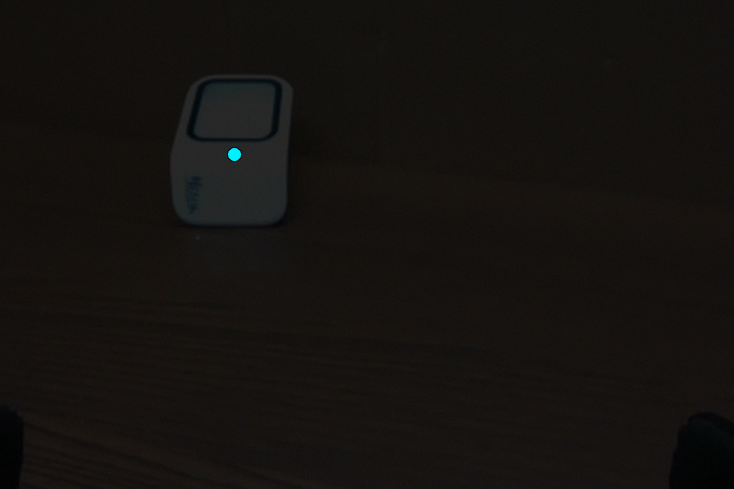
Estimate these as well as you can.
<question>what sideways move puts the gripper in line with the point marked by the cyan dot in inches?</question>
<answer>3.5 in to the left.</answer>
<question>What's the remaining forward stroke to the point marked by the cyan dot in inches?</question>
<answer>16.2 in.</answer>
